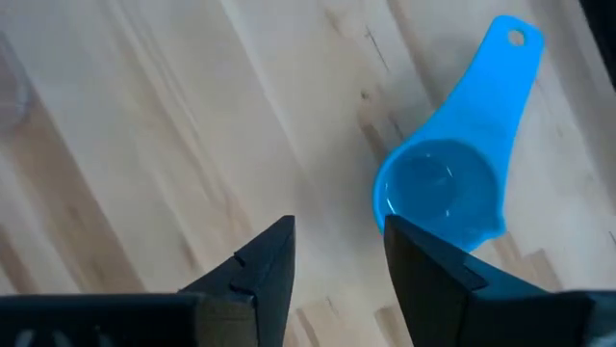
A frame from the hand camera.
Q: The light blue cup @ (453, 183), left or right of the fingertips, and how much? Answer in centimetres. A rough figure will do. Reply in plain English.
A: In the left-right direction, the light blue cup @ (453, 183) is displaced from the claw by 6 centimeters to the right.
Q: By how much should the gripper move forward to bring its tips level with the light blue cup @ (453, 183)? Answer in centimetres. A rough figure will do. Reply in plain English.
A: The light blue cup @ (453, 183) lies ahead of the gripper tips, along the gripper axis, by 6 centimeters.
